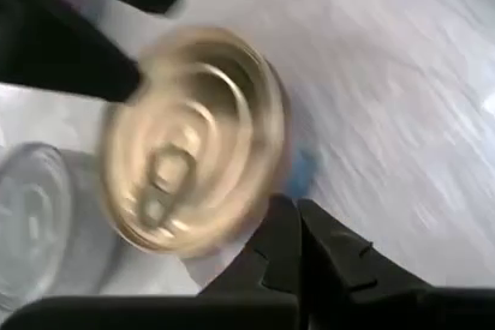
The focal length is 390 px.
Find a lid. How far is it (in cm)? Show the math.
Position in the image: (194, 141)
Edges: (132, 240), (254, 50)
Size in the image = sqrt((254 - 132)**2 + (240 - 50)**2) = 226 px
True size ~ 8.1 cm
Depth = focal length * true size / size in the image = 390 * 8.1 / 226 = 14.0 cm
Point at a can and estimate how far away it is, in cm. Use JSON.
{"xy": [46, 239], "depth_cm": 18.4}
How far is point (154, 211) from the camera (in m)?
0.141
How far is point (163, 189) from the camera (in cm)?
14.1
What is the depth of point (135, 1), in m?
0.163
